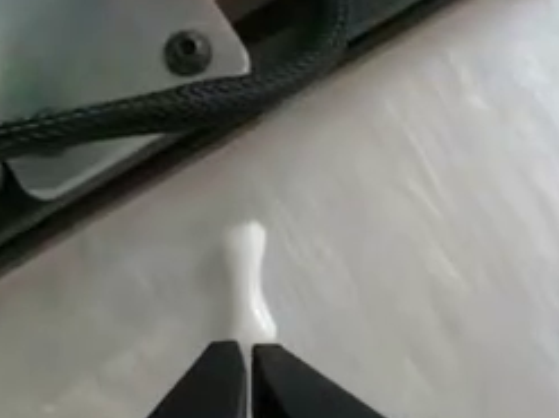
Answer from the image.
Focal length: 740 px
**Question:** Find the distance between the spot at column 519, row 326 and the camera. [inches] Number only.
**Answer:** 6.3

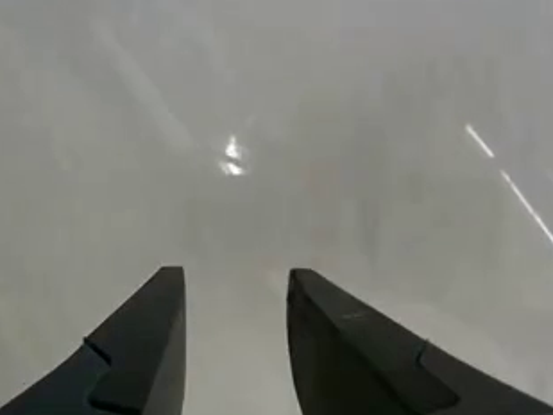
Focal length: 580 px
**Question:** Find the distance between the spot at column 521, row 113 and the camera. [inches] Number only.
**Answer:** 7.6

